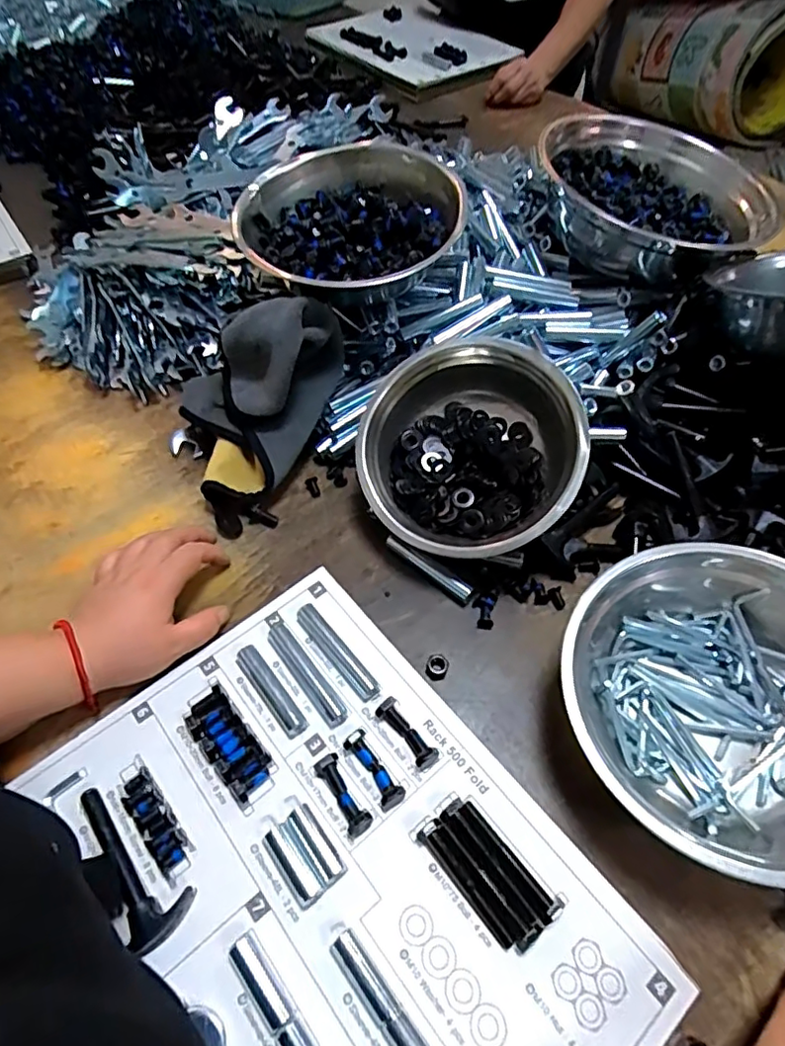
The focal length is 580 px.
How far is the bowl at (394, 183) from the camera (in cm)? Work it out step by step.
Edges: (232, 218), (466, 218)
Actual size ≈ 23.0 cm
Size in the image = 466 − 232 = 234 px
Distance from the camera = focal length × actual size ÷ size in the image = 580 × 23.0 ÷ 234 = 57.0 cm
